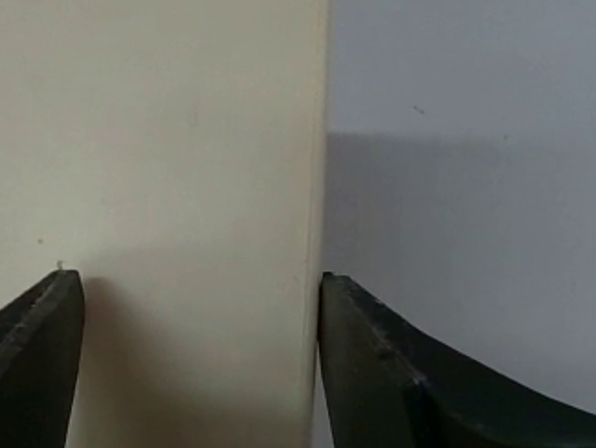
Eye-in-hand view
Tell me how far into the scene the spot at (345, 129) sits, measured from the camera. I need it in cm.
about 39 centimeters
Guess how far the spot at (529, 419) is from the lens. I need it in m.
about 0.08 meters
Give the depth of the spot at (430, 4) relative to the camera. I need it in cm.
about 40 centimeters
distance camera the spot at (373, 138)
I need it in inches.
about 15 inches
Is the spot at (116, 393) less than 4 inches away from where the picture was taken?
no
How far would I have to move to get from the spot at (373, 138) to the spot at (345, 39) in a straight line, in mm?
about 57 millimeters
